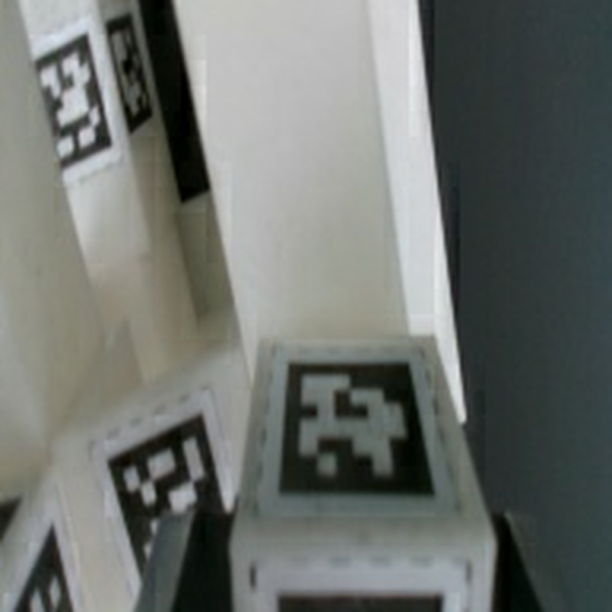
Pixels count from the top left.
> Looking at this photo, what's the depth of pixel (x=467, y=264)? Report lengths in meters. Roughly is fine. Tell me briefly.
From the lens, pixel (x=467, y=264) is about 0.20 metres away.
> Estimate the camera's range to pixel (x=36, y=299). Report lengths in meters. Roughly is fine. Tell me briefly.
The depth at pixel (x=36, y=299) is 0.10 metres.
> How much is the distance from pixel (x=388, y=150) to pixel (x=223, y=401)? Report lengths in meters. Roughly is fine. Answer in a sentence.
Taking depth into account, pixel (x=388, y=150) and pixel (x=223, y=401) are 0.08 metres apart.
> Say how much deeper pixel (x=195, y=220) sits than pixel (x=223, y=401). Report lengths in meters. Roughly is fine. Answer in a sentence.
The distance from the camera to pixel (x=195, y=220) minus the distance to pixel (x=223, y=401) comes out to 0.09 metres.
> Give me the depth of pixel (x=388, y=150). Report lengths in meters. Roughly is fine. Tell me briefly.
In camera coordinates, pixel (x=388, y=150) has a depth of 0.16 metres.
